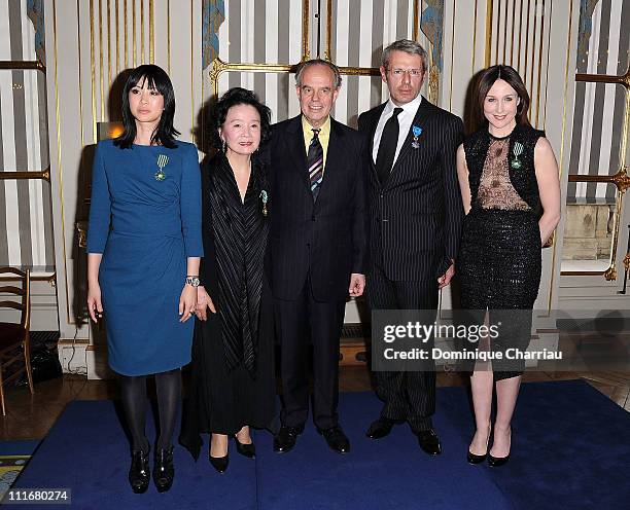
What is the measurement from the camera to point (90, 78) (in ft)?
13.6

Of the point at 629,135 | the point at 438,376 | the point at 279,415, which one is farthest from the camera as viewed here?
the point at 629,135

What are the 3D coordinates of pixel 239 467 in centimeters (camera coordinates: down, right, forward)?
(92, -33, 282)

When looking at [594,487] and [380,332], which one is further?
[380,332]

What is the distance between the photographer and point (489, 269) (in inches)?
109

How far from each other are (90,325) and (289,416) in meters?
1.89

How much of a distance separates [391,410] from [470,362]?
1.56ft

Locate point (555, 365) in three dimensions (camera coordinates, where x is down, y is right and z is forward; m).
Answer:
(0.78, 1.68, 4.57)

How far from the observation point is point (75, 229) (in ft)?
14.1

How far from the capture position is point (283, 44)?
181 inches

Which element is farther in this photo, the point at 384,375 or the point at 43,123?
the point at 43,123

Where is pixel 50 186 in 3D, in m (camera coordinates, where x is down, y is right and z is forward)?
(-0.49, -1.88, 4.64)

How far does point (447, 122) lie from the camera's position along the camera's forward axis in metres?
2.88

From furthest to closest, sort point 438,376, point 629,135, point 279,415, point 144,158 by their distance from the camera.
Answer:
point 629,135, point 438,376, point 279,415, point 144,158

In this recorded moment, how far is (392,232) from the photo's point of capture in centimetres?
292

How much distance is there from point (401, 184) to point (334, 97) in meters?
0.48

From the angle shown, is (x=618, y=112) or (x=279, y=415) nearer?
(x=279, y=415)

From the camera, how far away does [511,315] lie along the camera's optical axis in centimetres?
276

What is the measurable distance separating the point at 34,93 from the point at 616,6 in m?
4.56

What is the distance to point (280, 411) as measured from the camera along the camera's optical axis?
3.19 meters

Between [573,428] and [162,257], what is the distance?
224 cm

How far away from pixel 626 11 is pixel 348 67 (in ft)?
7.88

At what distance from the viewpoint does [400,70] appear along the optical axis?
9.24 ft
